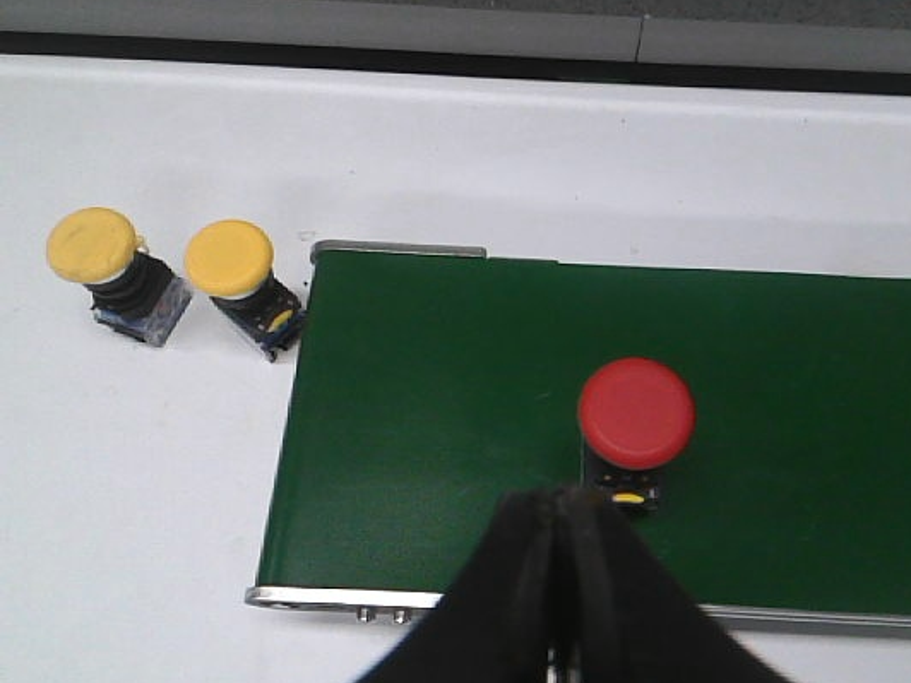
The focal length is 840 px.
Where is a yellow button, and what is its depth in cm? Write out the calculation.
Location: (230, 255)
Edges: (185, 258), (271, 258)
Size in the image = 271 - 185 = 86 px
Real size ≈ 3.6 cm
Distance from the camera = focal length · real size / size in the image = 840 · 3.6 / 86 = 35.2 cm
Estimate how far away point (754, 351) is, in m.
0.36
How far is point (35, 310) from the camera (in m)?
0.44
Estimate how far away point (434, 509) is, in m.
0.33
